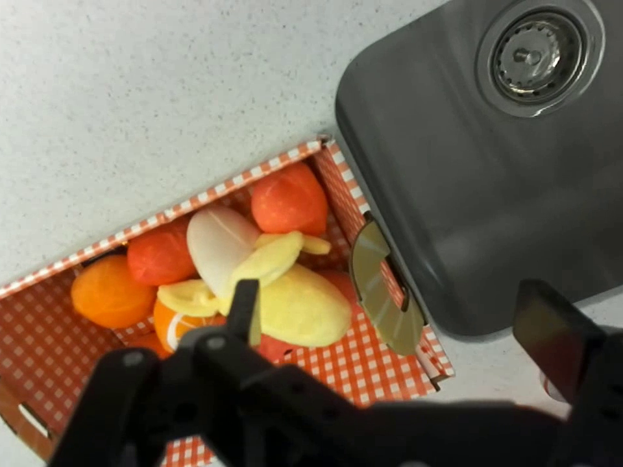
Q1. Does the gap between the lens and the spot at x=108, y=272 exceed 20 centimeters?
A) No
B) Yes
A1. B)

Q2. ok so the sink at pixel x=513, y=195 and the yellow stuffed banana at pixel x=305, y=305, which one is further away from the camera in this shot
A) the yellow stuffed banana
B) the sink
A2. B)

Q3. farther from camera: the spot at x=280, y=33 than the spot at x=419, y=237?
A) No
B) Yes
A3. A)

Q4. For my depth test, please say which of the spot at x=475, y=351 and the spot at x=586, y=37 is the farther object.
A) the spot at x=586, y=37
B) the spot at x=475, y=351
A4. B)

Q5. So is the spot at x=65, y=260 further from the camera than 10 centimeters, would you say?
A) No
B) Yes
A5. B)

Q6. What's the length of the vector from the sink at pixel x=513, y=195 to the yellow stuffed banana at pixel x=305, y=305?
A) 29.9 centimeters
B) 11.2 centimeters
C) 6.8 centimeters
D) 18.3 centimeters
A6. D)

